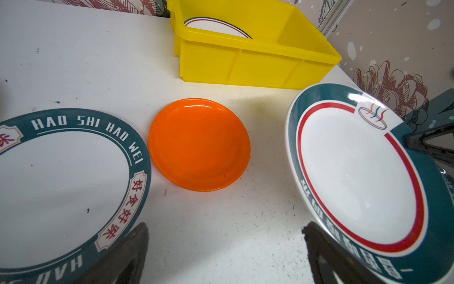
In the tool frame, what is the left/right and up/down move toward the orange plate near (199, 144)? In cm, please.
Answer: Move 4.1 centimeters left and 3.1 centimeters down.
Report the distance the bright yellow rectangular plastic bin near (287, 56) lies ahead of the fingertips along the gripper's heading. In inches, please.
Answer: Looks like 11.5 inches.
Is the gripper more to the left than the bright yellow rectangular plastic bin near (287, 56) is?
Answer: Yes.
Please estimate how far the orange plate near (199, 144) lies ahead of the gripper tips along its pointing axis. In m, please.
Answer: 0.155 meters or so.
